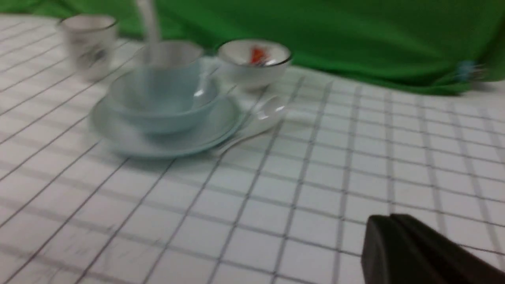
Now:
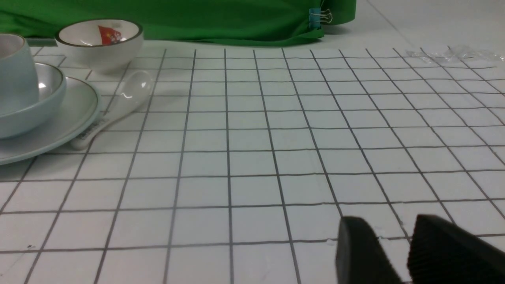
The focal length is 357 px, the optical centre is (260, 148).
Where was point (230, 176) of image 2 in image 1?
[343, 219]
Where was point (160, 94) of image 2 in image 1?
[289, 120]
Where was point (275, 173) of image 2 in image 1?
hidden
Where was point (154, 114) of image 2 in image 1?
[281, 139]
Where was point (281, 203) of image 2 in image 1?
hidden
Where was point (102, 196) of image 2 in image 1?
[224, 207]
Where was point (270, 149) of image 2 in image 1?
[387, 200]
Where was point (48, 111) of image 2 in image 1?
[196, 119]
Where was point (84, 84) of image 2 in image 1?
[227, 99]
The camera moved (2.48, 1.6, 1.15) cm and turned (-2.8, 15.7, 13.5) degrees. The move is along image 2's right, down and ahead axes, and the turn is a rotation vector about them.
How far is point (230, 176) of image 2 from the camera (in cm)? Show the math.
Match in image 1: (343, 219)
Lens distortion: small
With the camera's turn undone = (343, 219) rotated by (2.8, -15.7, -13.5) degrees = (256, 190)
Disparity in x = 256 − 230 = 26 px
Pixels from centre = 256 − 260 = -4 px
Depth = (focal length × move right − pixels from centre × move ahead) ÷ disparity = (357 × 2.48 − (-4) × 1.15) ÷ 26 = (885.36 − (-4.6)) ÷ 26 = 889.96 ÷ 26 = 34.2 cm
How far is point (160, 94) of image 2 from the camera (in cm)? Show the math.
Match in image 1: (289, 120)
Lens distortion: small
With the camera's turn undone = (289, 120) rotated by (2.8, -15.7, -13.5) degrees = (181, 107)
Disparity in x = 181 − 160 = 21 px
Pixels from centre = 181 − 260 = -79 px
Depth = (focal length × move right − pixels from centre × move ahead) ÷ disparity = (357 × 2.48 − (-79) × 1.15) ÷ 21 = (885.36 − (-90.85)) ÷ 21 = 976.21 ÷ 21 = 46.5 cm
